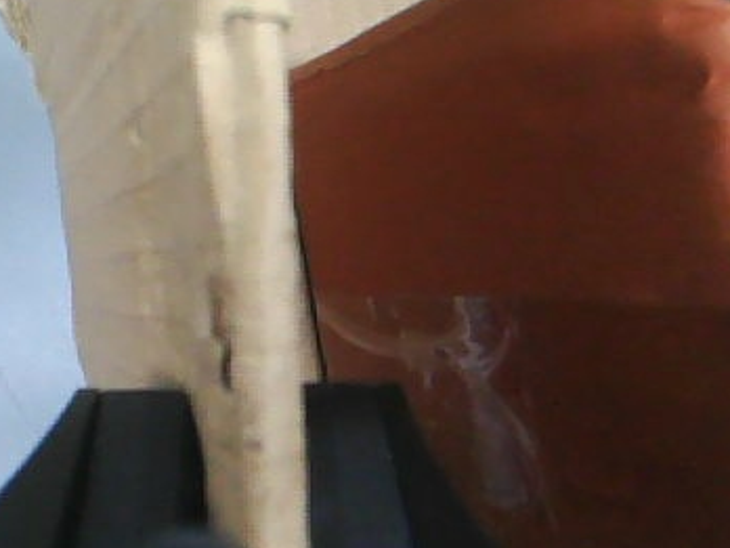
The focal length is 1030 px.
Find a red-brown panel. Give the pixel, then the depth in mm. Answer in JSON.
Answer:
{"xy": [559, 246], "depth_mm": 160}

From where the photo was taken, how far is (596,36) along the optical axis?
0.138m

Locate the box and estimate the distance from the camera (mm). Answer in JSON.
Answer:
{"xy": [141, 15], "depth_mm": 101}

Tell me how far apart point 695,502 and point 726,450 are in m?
0.012

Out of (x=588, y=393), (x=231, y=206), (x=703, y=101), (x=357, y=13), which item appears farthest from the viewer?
(x=357, y=13)

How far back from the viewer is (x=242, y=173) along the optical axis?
0.282ft

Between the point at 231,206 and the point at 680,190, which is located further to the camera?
the point at 680,190

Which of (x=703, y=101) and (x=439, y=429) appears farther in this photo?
(x=439, y=429)

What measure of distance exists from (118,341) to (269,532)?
5.9 cm

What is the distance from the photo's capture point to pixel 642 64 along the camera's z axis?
0.133 m

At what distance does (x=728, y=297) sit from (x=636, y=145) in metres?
0.021

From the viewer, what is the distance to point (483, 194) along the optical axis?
175 mm

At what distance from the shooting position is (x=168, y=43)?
0.092m

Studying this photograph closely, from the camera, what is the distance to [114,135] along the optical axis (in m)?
0.125

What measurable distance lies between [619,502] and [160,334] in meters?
0.087

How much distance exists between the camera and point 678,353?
143 millimetres

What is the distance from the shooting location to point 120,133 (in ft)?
0.400

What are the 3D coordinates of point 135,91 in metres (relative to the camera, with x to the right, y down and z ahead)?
(-0.025, -0.020, 0.110)

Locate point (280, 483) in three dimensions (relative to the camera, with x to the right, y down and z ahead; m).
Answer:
(-0.007, 0.017, 0.085)
